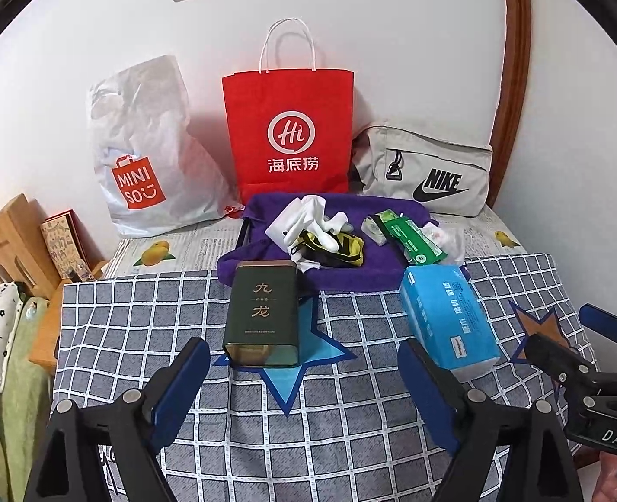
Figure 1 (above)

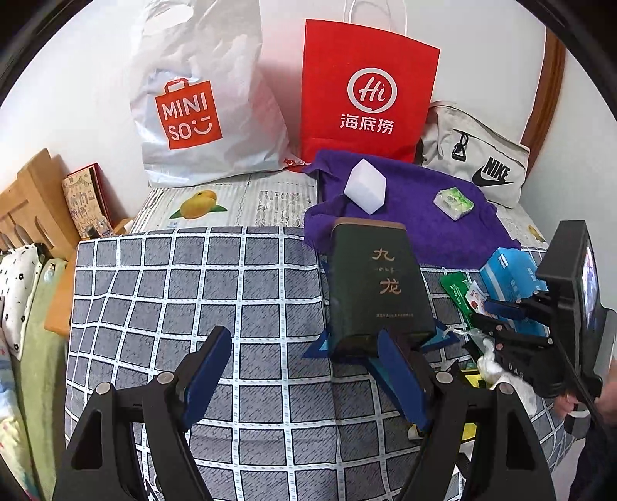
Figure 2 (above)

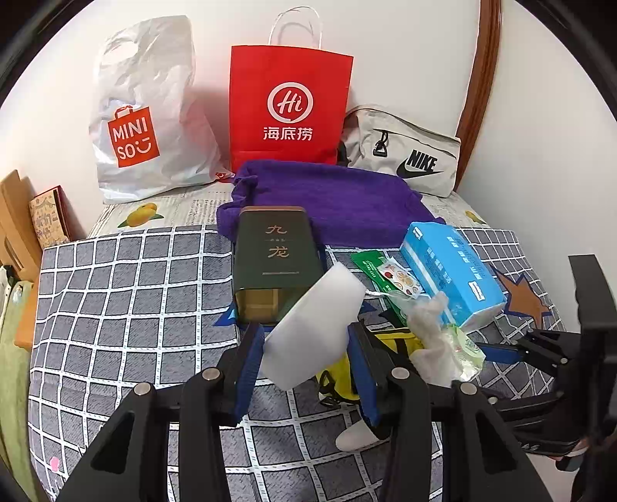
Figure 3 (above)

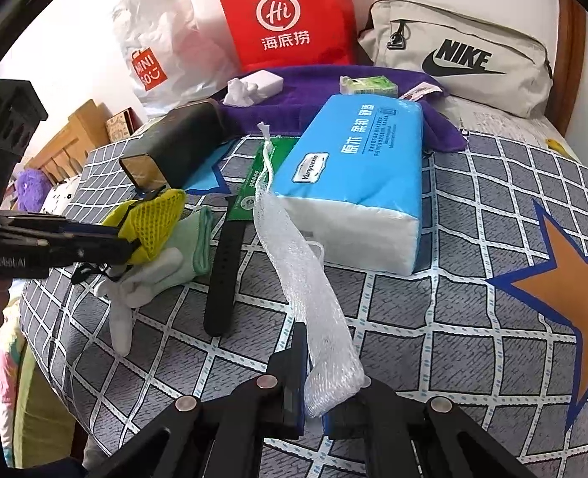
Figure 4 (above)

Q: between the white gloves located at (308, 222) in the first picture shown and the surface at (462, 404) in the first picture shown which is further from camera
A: the white gloves located at (308, 222) in the first picture shown
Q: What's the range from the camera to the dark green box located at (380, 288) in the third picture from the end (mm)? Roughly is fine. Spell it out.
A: one hundred seventy-seven millimetres
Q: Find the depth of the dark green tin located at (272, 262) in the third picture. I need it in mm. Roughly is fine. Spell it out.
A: two hundred four millimetres
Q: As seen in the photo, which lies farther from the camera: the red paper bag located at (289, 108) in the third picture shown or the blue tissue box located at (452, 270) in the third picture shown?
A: the red paper bag
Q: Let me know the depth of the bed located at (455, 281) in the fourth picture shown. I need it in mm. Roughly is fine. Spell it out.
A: one hundred thirty-six millimetres
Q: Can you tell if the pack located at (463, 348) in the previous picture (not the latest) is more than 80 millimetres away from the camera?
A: yep
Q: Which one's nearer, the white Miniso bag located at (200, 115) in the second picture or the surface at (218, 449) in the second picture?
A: the surface at (218, 449) in the second picture
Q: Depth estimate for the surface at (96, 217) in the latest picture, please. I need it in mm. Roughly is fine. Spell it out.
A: two hundred ninety-eight millimetres
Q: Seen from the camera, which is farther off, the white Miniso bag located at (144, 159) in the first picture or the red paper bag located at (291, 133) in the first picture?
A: the red paper bag
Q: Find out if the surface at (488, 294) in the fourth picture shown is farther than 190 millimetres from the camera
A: nope
